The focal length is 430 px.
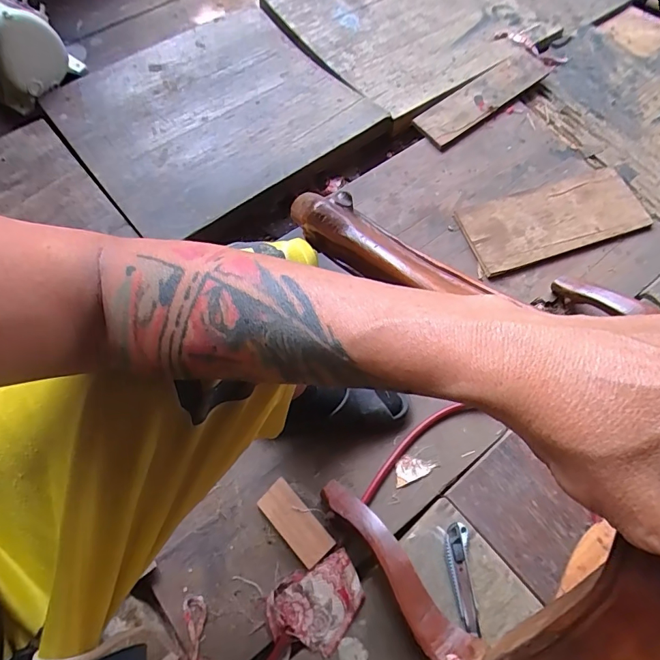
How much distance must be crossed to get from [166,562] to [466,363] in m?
0.672

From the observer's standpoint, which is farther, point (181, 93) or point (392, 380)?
point (181, 93)

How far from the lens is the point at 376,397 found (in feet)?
2.329

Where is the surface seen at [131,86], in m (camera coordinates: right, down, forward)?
(-0.513, -0.629, 1.111)

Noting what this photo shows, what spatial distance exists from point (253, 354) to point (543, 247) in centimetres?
88.1

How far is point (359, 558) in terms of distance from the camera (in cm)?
66.3

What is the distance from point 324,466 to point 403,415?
0.159 meters

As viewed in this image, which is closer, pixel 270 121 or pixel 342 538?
pixel 342 538

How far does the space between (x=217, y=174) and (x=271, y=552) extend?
2.472ft

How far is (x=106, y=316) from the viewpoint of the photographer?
0.735 feet

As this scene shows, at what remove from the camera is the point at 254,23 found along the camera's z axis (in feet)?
3.802

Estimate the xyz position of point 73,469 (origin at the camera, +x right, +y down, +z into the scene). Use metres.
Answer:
(-0.177, 0.096, 0.297)

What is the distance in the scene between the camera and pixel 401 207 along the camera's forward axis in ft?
2.996

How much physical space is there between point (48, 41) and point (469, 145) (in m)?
1.033

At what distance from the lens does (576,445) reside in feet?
0.491

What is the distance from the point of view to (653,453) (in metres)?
0.142

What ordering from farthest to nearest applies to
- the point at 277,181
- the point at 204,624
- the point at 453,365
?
the point at 277,181, the point at 204,624, the point at 453,365

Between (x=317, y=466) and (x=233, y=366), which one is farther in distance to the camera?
(x=317, y=466)

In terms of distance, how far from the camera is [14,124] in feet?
3.325

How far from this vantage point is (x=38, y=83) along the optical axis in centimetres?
102.2

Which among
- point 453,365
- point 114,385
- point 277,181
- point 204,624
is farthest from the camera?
point 277,181

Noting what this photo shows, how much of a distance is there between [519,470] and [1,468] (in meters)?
0.694

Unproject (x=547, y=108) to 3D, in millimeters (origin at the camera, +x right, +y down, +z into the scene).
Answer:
(552, -561, 1090)
